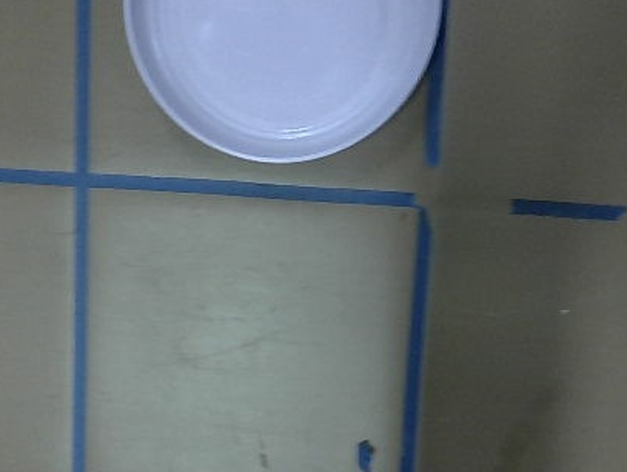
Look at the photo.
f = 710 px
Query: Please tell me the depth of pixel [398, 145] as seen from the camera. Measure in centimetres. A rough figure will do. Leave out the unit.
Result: 48
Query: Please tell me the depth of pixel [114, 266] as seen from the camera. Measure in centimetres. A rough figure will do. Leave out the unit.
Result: 50
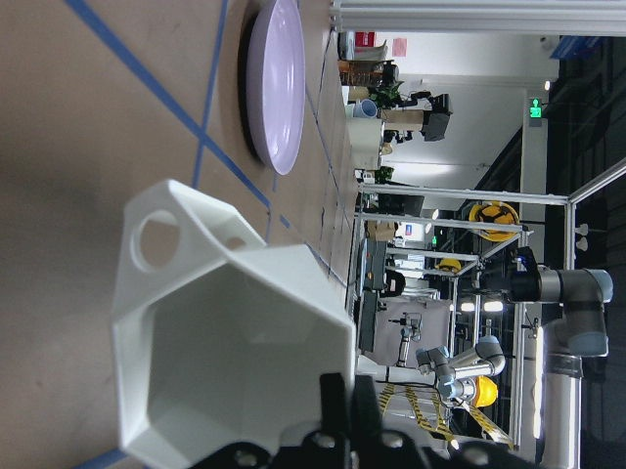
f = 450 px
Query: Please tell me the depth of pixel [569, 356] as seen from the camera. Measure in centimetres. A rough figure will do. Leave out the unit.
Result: 105
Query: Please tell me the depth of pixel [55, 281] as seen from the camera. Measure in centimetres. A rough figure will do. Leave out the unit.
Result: 22
